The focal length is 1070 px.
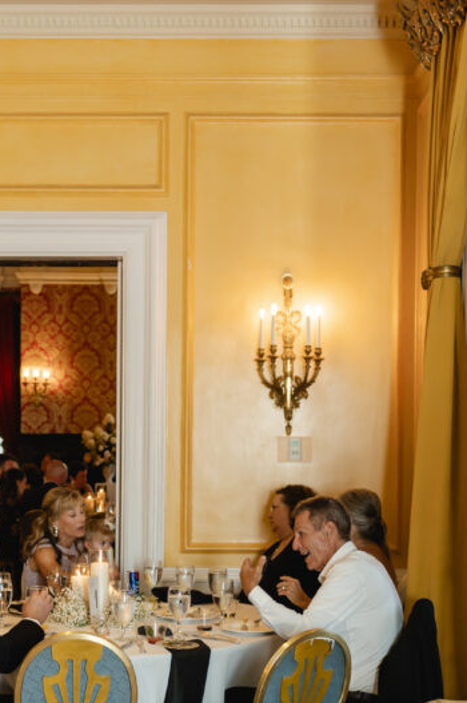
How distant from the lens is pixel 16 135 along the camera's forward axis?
20.2 ft

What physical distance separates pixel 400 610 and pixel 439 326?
1.24 meters

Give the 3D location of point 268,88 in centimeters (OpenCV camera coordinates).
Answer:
(19, -146, 624)

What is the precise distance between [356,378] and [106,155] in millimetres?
1899

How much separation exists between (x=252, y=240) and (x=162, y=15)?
1341 millimetres

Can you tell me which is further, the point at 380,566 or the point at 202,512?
the point at 202,512

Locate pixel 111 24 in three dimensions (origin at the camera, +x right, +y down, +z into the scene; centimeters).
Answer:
(-69, -182, 621)

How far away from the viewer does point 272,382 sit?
6.03 metres

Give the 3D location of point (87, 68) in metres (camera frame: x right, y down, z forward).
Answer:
(-0.83, -1.58, 6.22)

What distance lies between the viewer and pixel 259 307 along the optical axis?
615cm

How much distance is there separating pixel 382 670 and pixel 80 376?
34.6 ft

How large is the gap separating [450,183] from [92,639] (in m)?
2.43

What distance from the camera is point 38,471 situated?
8.71 meters

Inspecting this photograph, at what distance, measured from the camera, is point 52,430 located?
14.2 m

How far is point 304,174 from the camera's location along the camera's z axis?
6.23 m

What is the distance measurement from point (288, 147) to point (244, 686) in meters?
3.21

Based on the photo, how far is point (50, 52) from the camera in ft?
20.4

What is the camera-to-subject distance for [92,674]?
3.50 m

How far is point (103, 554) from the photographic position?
5.02 metres

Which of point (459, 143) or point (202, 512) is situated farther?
point (202, 512)

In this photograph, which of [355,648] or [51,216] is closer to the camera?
[355,648]
